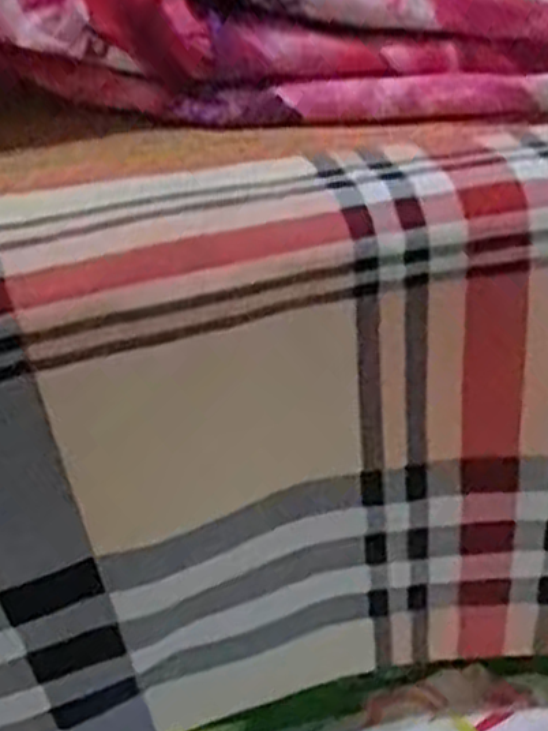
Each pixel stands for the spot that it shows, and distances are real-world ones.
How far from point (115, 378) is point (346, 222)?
107 mm

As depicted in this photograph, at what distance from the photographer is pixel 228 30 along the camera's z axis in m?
0.473

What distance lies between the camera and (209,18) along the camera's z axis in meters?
0.466

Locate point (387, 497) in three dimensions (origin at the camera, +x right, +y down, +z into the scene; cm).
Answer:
(5.5, 6.4, 49.5)

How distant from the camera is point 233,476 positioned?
0.456m

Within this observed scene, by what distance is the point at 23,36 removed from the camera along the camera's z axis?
0.434 metres

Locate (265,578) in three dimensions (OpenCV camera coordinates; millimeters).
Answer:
(-4, 105, 502)

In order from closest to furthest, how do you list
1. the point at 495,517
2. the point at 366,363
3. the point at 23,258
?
the point at 23,258 → the point at 366,363 → the point at 495,517

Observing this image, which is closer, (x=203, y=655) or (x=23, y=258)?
(x=23, y=258)

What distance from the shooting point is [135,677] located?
509 millimetres

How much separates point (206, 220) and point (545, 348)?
16.6 centimetres

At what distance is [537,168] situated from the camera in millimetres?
434

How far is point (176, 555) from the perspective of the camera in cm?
47.0

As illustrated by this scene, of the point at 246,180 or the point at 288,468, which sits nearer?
the point at 246,180

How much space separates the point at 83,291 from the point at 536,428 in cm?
22.3

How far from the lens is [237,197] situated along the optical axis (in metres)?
0.410

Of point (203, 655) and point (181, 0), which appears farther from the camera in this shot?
point (203, 655)

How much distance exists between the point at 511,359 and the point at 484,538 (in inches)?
4.32

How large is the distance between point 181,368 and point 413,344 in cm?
10.4

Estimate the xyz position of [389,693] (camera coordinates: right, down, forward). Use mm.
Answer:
(69, 198, 610)

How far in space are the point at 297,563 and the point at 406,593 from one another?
7.6 cm

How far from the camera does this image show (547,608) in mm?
561

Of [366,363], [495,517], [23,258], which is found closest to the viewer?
[23,258]
